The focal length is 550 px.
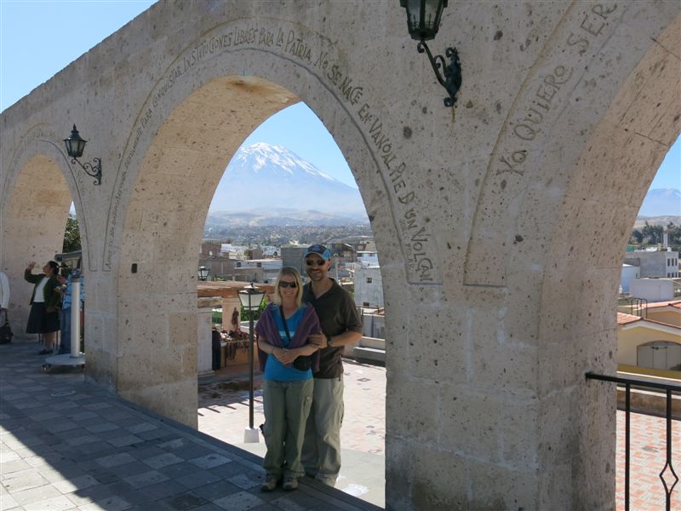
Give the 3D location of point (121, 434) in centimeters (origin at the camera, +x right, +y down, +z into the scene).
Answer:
(-176, 144, 445)

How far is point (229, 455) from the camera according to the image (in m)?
3.95

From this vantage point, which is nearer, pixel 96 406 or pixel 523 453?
pixel 523 453

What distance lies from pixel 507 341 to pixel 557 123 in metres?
1.00

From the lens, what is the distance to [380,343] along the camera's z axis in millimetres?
13680

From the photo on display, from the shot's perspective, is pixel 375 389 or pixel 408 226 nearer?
pixel 408 226

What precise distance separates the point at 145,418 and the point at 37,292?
4029 mm

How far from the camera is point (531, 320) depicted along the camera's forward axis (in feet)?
8.16

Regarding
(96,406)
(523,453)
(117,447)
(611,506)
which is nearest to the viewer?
(523,453)

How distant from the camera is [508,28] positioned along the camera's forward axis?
2.55 meters

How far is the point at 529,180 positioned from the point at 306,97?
163cm

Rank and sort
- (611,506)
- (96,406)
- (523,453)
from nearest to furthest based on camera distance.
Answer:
(523,453)
(611,506)
(96,406)

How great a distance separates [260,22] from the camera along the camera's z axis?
395 centimetres

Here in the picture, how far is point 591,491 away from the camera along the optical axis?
9.11 feet

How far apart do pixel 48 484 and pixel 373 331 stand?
15.3 meters

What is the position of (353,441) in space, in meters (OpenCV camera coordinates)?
(0.19, 2.73, 8.14)

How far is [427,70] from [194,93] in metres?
2.50

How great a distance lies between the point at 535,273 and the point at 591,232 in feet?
1.28

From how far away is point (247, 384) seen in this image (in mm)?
11555

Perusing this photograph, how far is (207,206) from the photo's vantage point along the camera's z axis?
595 centimetres

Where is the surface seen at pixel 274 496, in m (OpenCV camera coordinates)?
(-0.39, 1.40, 3.23)

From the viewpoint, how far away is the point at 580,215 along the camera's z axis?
2506 millimetres

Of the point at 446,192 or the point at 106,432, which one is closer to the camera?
the point at 446,192
